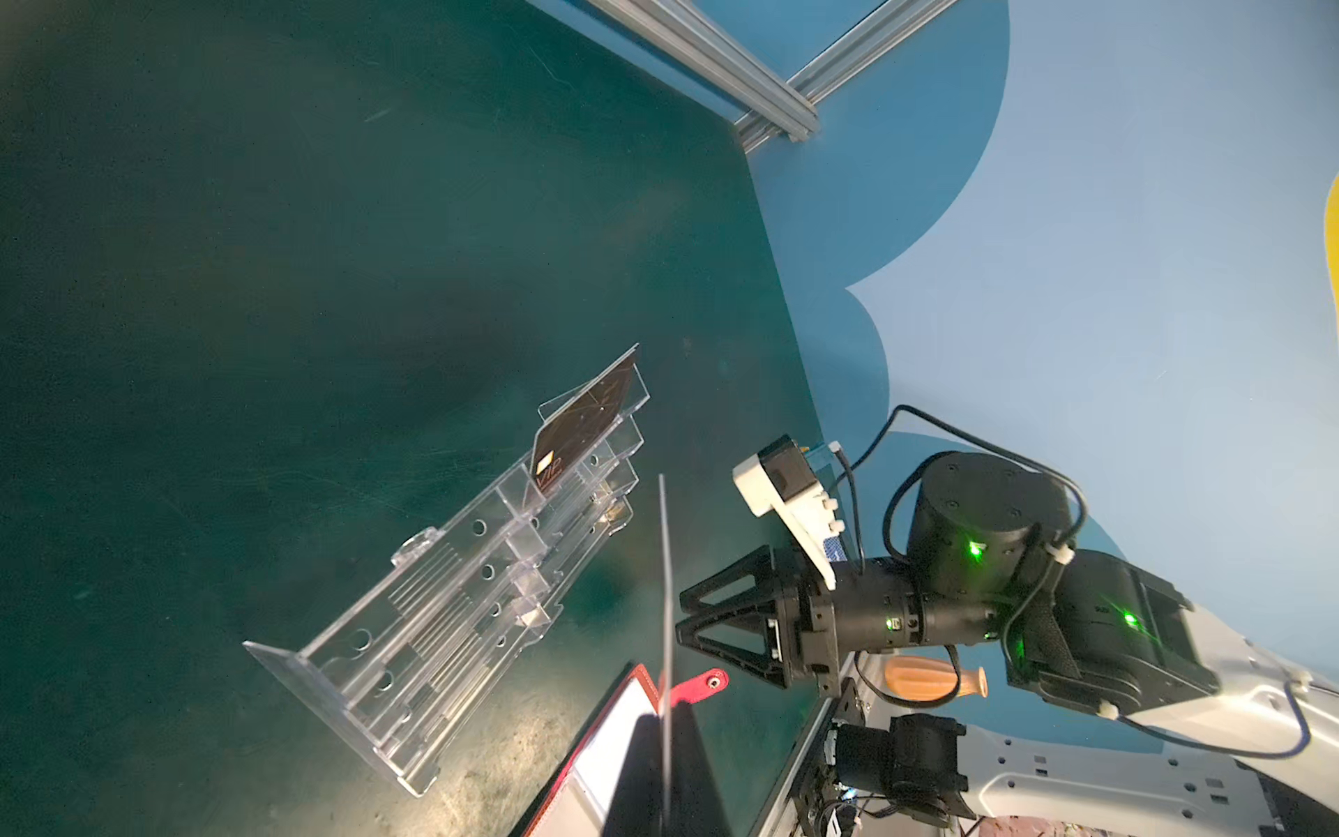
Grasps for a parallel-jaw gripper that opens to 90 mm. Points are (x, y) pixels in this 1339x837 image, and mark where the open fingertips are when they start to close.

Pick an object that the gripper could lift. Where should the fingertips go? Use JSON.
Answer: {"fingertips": [[269, 727], [366, 631]]}

